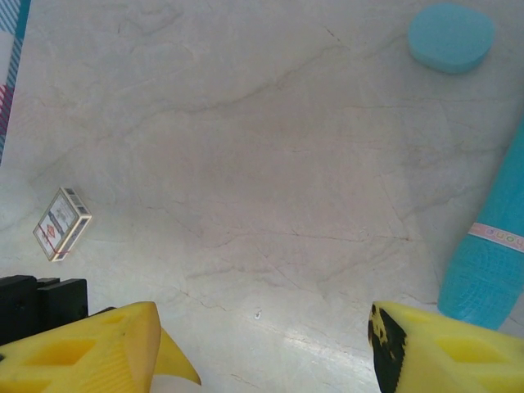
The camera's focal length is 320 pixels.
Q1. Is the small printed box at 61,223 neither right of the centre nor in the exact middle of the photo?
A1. yes

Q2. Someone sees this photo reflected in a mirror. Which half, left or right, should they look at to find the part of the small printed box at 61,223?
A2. right

